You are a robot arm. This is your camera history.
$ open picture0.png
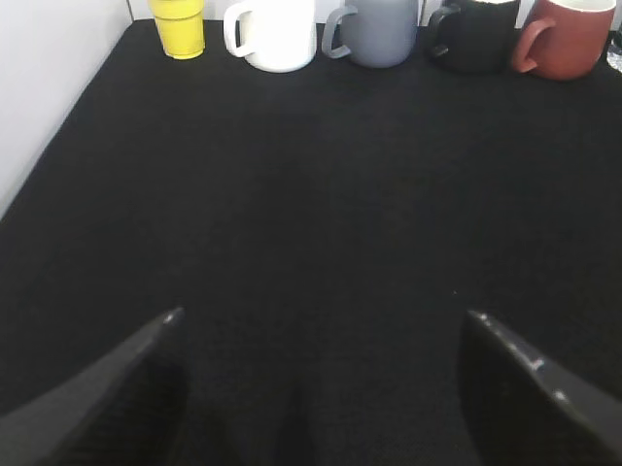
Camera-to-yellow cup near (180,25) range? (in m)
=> About 0.538m.
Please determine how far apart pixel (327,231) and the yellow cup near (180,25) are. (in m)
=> About 0.321m.
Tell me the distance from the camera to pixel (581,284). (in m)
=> About 0.342m.
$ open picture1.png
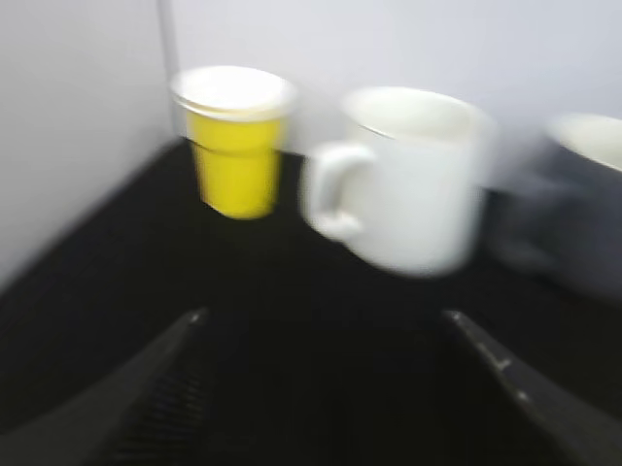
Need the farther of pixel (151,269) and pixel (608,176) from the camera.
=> Pixel (151,269).
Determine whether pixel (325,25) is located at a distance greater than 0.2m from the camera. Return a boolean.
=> True
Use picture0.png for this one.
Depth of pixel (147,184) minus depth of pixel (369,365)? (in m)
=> About 0.112m.
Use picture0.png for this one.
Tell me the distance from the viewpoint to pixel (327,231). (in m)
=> About 0.375m.
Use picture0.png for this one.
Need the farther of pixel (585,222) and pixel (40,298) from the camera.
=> Pixel (585,222).
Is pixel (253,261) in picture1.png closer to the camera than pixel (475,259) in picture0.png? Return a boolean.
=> True
